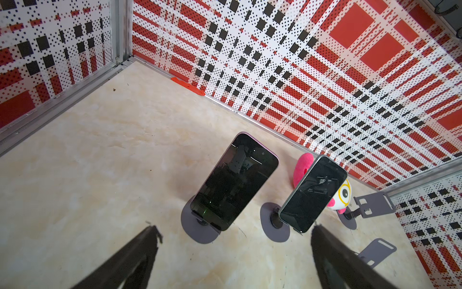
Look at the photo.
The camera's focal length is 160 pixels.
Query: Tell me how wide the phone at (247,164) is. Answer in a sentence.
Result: Width-wise, the phone at (247,164) comes in at 2.7 inches.
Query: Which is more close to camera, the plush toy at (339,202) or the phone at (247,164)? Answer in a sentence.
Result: In the comparison between the plush toy at (339,202) and the phone at (247,164), the closer to the camera is the phone.
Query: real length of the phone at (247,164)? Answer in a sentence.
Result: The longest measurement of the phone at (247,164) is around 5.8 inches.
